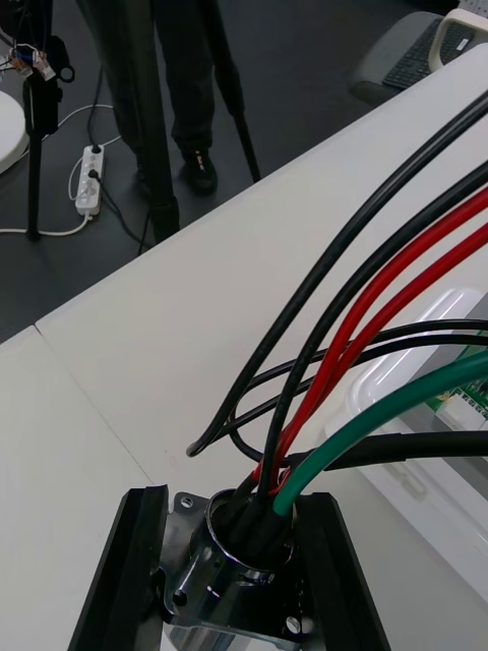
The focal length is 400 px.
Using depth, how far is the surface at 131,637 from the surface at 376,184?
A: 221.0 inches
B: 101.3 inches
C: 21.3 inches
D: 46.4 inches
C: 21.3 inches
Estimate the true distance between the surface at 401,58 and the surface at 45,640.
A: 78.0 inches
B: 52.7 inches
B: 52.7 inches
How far is the surface at 401,58 from where the picture was taken?
A: 21.9 inches
B: 11.5 inches
C: 6.1 inches
D: 41.4 inches
D: 41.4 inches
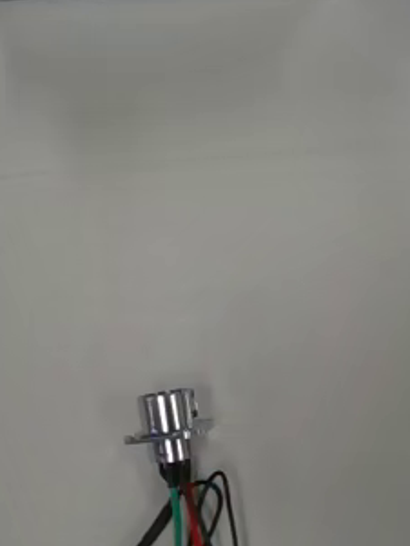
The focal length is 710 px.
Using depth, how far is the surface at 164,485 from the surface at 198,407?
A: 0.4 inches
B: 0.8 inches
C: 1.6 inches
D: 3.5 inches
C: 1.6 inches
Estimate the true distance between the surface at 40,360 and the surface at 240,458.
A: 4.5 inches
B: 2.6 inches
A: 4.5 inches
How far is the surface at 40,360 from where the picture was taken?
A: 8.0 inches
B: 14.4 inches
B: 14.4 inches
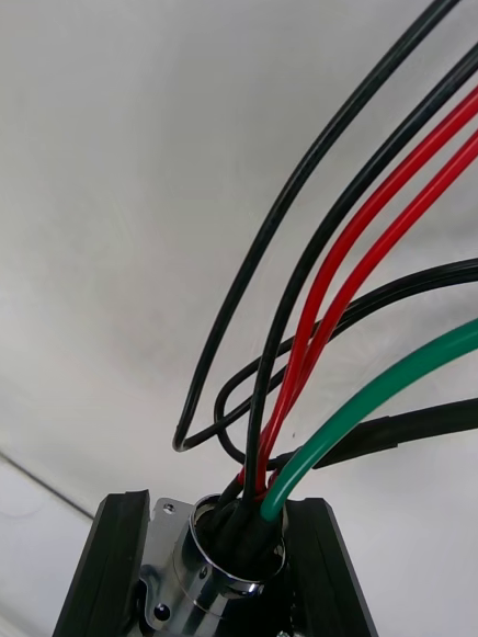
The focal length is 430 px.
Using depth, how far is the surface at 15,313 from the surface at 263,339?
A: 3.4 inches
B: 5.2 inches
B: 5.2 inches
Estimate the true distance between the surface at 93,7 and the surface at 225,520.
A: 5.0 inches
B: 1.4 inches
C: 0.8 inches
D: 2.7 inches
A: 5.0 inches
How far is the surface at 15,313 from where the picture was taken?
A: 8.1 inches
B: 25.4 inches
C: 14.3 inches
A: 8.1 inches
